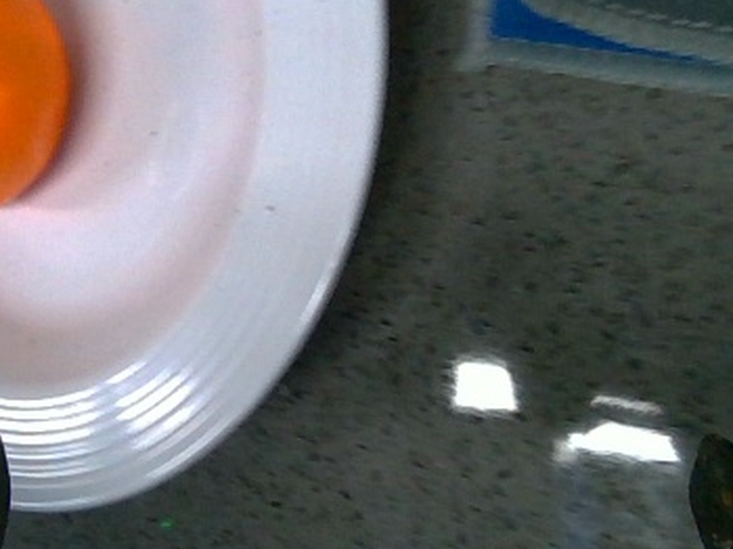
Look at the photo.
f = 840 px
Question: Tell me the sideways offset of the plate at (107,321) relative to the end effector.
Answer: From here, 0.050 meters to the left.

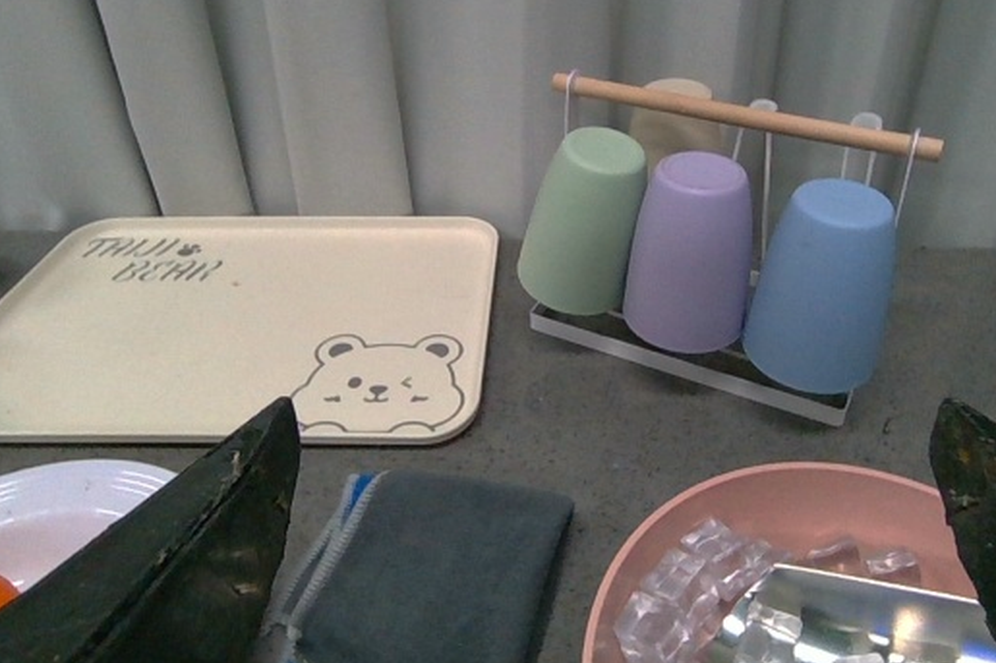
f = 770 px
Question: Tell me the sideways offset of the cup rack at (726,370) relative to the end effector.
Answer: From here, 0.115 meters to the right.

